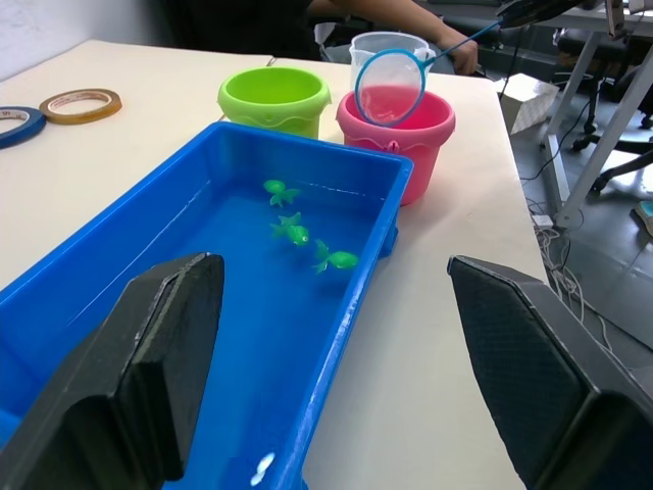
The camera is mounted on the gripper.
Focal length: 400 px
Along the viewing axis, the point at <47, 60> lies beyond the point at <422, 270> by thirty-seven centimetres.
The camera depth at the point at <395, 87> is thirty-seven centimetres.
The camera is separated from the point at <68, 50> by seventy-three centimetres.
The point at <239, 424> lies at roughly twenty-one centimetres from the camera.
A straight line from the point at <179, 439> to the point at <68, 50> would be eighty-nine centimetres long.
